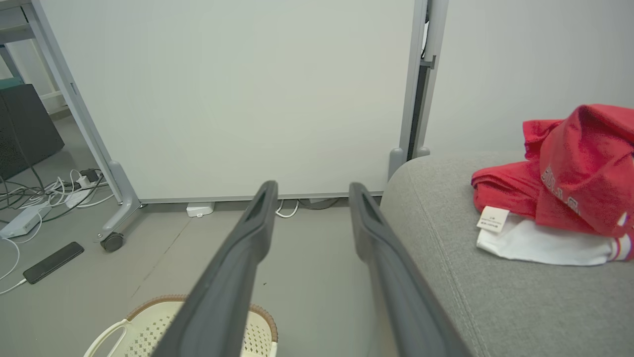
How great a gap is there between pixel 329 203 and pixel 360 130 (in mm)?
312

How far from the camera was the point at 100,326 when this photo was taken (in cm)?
55.8

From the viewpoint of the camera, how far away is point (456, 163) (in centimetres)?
42.2

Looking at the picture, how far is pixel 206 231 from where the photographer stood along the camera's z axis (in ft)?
2.717

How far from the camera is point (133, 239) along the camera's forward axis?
819 millimetres

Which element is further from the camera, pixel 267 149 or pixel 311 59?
pixel 267 149

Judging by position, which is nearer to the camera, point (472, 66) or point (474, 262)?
point (474, 262)

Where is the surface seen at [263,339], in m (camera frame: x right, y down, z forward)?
(-0.093, 0.294, 0.428)

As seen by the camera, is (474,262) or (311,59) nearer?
(474,262)

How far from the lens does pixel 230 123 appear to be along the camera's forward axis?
0.721 metres

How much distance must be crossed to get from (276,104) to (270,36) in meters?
0.169

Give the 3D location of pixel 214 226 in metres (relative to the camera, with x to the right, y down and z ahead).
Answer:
(-0.357, 0.178, 0.852)

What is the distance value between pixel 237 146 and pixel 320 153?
0.261 m

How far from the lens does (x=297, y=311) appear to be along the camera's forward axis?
0.572 meters

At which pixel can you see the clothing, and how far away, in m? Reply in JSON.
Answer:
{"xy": [569, 173], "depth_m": 0.208}

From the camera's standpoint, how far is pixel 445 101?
66.6 cm

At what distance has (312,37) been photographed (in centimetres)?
59.7

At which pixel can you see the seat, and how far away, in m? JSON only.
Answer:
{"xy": [471, 297], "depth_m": 0.228}

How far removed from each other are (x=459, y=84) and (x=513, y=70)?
0.137 meters
